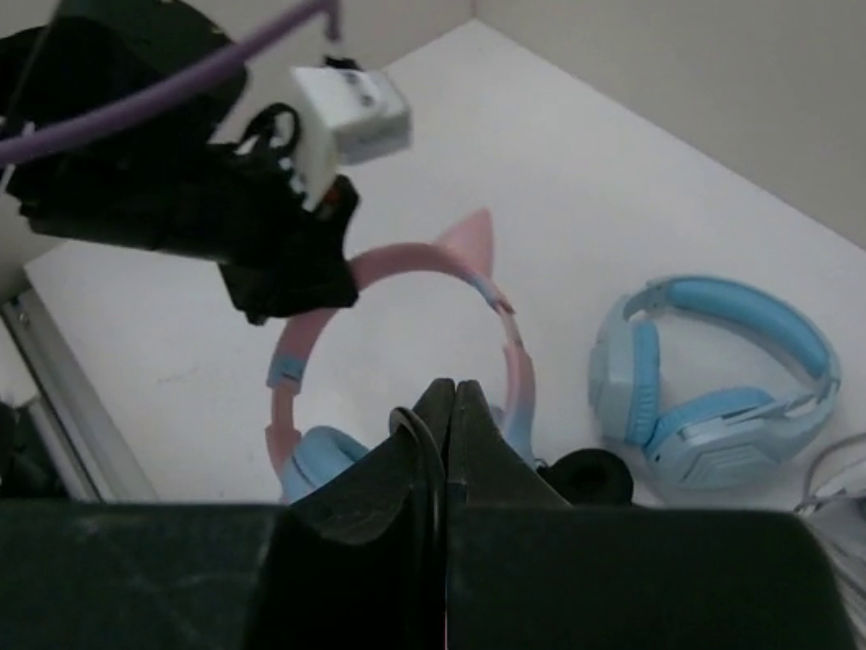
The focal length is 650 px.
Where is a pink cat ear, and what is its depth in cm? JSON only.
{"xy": [469, 239], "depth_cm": 42.2}
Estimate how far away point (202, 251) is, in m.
0.332
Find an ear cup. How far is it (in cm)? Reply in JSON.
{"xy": [734, 400], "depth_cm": 49.0}
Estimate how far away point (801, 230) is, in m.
0.699
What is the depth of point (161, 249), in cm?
31.8
